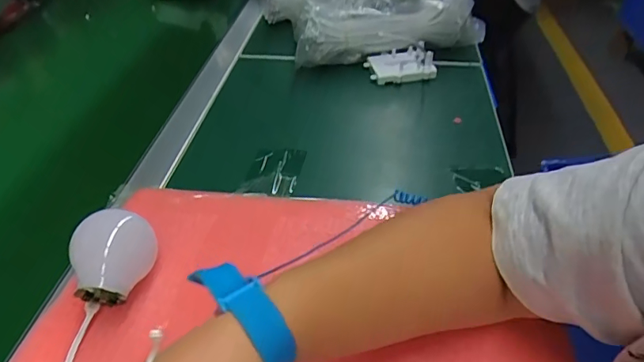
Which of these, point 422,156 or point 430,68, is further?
point 430,68

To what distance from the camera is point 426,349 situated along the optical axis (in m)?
0.320

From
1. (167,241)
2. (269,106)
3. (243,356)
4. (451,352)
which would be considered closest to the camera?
(243,356)

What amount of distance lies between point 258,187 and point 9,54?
0.674 metres

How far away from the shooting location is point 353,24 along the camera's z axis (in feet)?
2.111

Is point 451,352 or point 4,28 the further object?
point 4,28

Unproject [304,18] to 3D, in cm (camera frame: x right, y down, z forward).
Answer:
(-2.4, -22.6, 65.6)

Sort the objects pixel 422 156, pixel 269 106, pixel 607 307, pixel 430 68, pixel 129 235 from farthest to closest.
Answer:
pixel 269 106, pixel 430 68, pixel 422 156, pixel 129 235, pixel 607 307

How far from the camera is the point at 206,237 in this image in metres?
0.412

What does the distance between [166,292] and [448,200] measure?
0.226 meters

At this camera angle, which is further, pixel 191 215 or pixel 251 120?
pixel 251 120

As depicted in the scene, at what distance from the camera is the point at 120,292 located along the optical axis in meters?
0.338

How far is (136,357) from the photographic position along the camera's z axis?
33.4cm

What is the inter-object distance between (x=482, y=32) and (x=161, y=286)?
564mm

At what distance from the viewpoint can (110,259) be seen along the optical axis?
34.2cm

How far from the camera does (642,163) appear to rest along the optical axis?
24.3cm

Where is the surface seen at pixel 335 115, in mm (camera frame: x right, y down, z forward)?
(20, -101, 733)

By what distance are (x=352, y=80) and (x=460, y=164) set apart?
23.2cm

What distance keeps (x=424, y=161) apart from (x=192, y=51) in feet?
2.366

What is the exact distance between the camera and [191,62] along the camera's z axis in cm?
105.2

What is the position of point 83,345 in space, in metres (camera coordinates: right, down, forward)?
(-0.167, 0.115, 0.330)

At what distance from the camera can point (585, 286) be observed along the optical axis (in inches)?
10.25

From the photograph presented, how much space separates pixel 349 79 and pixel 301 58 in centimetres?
7.4
